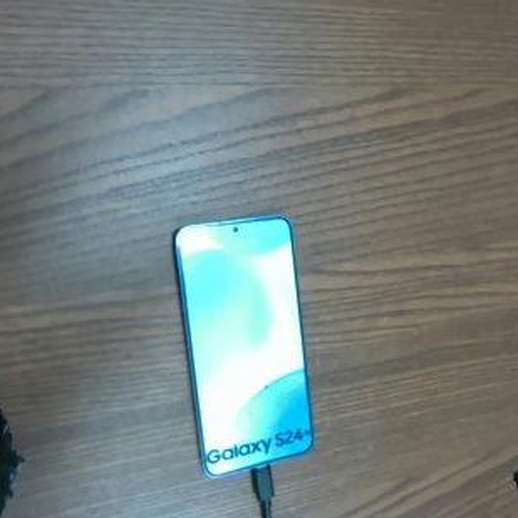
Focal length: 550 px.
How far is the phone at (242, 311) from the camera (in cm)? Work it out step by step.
True span ≈ 15.7 cm
Opposite edges: (231, 220), (261, 464)
Span in the image = √((261 - 231)² + (464 - 220)²) = 246 px
Distance from the camera = focal length × true span / span in the image = 550 × 15.7 / 246 = 35.1 cm
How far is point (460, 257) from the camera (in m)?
0.410
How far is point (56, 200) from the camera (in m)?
0.308
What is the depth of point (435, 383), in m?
0.405
